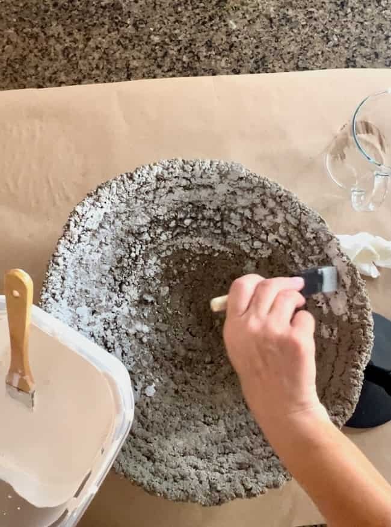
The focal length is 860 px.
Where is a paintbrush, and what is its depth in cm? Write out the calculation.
Pixel: (20, 335)
Edges: (17, 269), (27, 407)
Size in the image = √((27 − 17)² + (407 − 269)²) = 138 px
Physical size ≈ 14.0 cm
Depth = focal length × physical size ÷ size in the image = 860 × 14.0 ÷ 138 = 87.2 cm
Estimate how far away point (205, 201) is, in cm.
102.6
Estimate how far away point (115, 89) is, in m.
1.131
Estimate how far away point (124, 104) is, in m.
1.121
